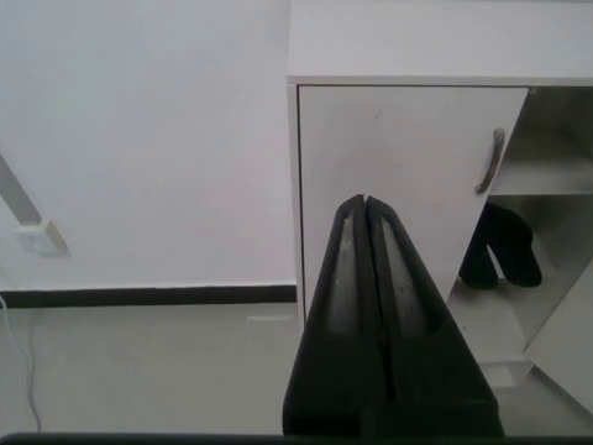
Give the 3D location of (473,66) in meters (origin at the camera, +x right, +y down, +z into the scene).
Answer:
(0.189, -0.167, 0.417)

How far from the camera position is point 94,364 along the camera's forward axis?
105.5 cm

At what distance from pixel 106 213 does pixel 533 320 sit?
970mm

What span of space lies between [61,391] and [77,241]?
363 millimetres

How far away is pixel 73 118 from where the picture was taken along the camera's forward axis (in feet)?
2.55

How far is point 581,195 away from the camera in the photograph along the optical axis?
0.69 metres

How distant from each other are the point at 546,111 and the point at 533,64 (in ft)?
1.33

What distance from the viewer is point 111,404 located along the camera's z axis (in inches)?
38.89

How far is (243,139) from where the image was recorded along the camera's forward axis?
0.80 meters

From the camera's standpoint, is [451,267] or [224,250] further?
[224,250]

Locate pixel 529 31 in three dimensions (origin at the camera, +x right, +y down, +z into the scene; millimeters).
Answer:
(294, -242, 488)

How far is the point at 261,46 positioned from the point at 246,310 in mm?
709

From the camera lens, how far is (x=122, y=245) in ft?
3.30

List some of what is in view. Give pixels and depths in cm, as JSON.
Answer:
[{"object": "shelf", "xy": [562, 179], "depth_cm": 61.7}]

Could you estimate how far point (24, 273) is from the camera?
1082mm

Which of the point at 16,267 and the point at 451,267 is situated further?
the point at 16,267

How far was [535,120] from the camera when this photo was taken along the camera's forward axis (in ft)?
2.49
